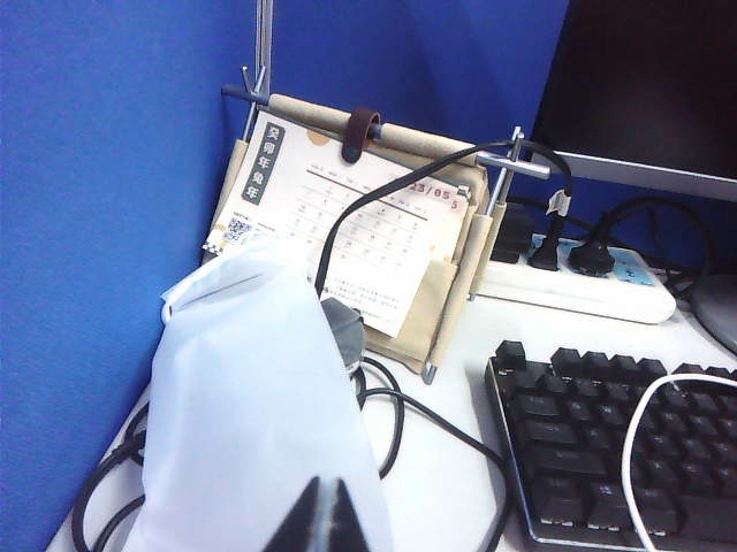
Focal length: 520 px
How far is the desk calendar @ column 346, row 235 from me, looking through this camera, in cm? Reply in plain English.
About 36.4 cm.
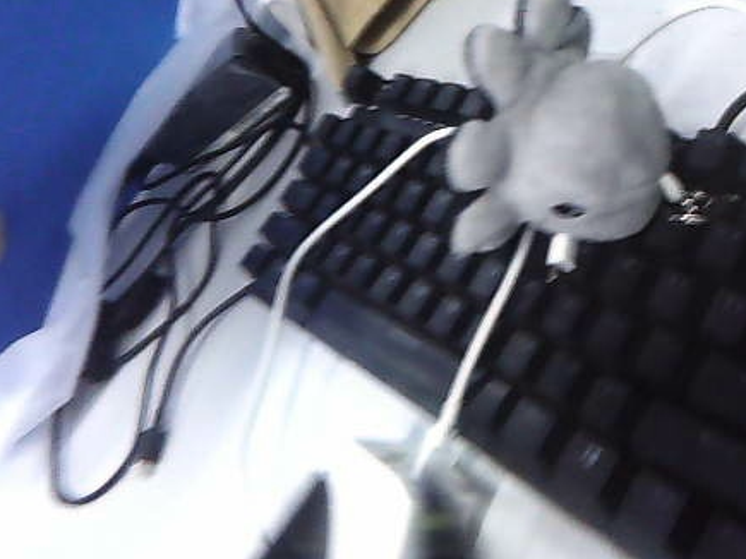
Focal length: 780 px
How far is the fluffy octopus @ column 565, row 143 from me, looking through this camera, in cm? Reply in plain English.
About 22.1 cm.
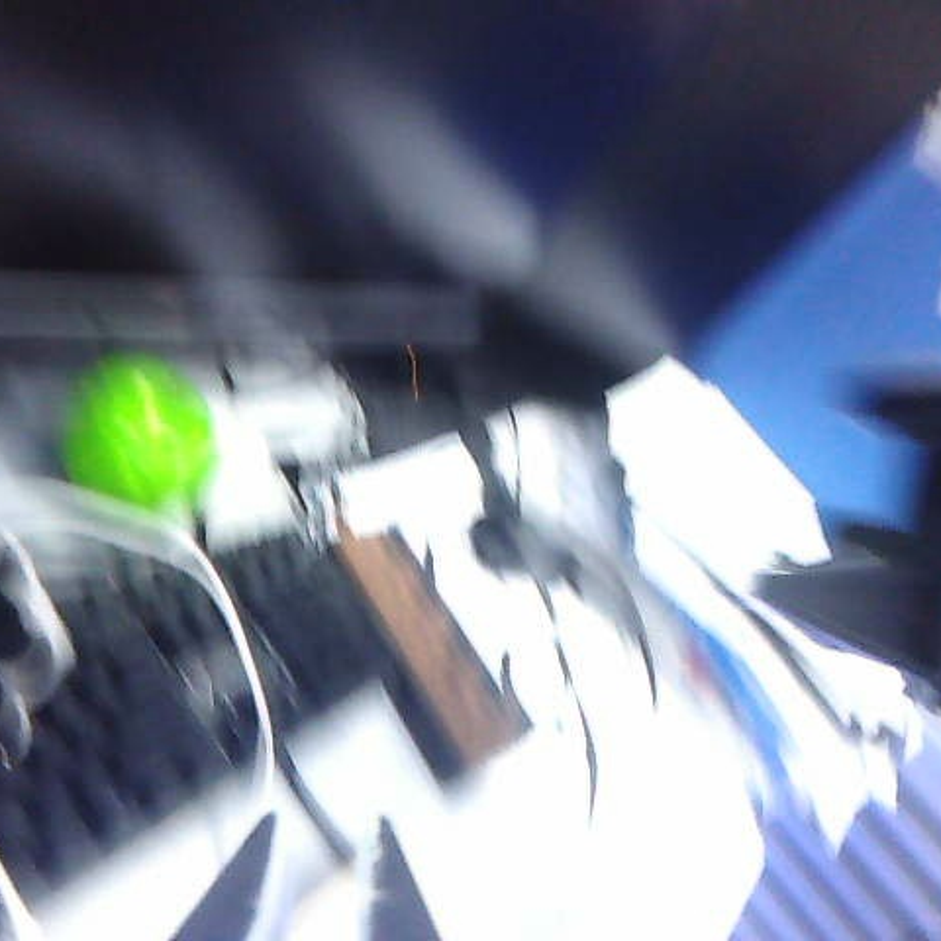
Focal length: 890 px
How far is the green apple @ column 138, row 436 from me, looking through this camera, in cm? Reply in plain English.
About 47.5 cm.
